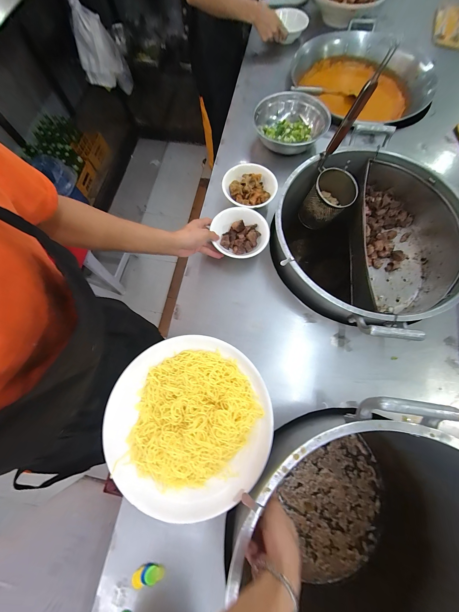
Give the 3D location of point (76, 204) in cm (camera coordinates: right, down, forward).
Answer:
(-25.9, -17.2, 37.6)

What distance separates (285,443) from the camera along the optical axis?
1.384 ft

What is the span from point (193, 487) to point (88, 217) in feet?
1.632

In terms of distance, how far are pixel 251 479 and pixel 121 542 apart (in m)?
0.273

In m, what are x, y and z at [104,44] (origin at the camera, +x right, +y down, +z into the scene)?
(-0.767, -1.612, 1.374)

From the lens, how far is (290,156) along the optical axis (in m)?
0.665

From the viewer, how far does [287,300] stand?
533 mm

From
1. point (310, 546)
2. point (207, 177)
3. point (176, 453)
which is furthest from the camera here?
point (207, 177)

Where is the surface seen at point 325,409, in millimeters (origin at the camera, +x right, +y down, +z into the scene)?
(199, 215, 464)

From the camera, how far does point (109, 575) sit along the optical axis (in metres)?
0.389

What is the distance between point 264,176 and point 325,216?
0.204 metres

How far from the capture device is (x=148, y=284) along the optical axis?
1.566 m

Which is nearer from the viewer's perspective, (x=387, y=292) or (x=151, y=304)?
(x=387, y=292)

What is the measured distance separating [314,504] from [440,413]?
1.748 ft

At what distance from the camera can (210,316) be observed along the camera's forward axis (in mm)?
525

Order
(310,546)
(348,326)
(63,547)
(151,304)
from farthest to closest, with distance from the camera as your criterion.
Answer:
1. (151,304)
2. (63,547)
3. (310,546)
4. (348,326)

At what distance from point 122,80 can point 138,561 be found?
238.8cm

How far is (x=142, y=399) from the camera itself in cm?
42.1

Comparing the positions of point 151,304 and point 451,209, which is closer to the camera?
point 451,209

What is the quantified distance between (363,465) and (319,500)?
0.541ft

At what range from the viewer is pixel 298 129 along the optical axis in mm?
698

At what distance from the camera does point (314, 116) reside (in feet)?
2.311

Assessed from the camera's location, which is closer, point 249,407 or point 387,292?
point 249,407
